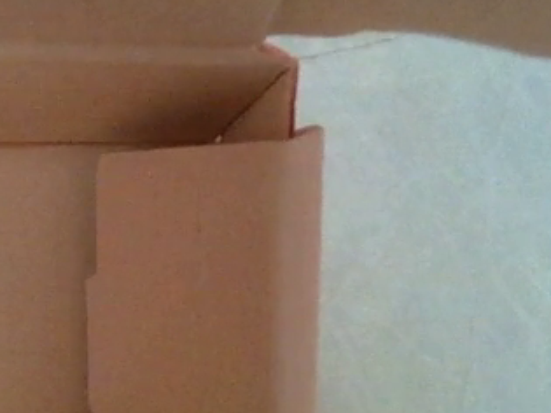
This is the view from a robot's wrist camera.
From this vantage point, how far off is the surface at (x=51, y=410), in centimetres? 10 centimetres.
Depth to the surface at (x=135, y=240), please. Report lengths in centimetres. 8 centimetres.
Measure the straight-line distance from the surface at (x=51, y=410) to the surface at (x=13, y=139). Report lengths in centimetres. 4 centimetres.
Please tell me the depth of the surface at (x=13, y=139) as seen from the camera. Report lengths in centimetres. 9 centimetres.
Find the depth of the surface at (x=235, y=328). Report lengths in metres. 0.06 metres.
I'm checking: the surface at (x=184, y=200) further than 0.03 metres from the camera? Yes.
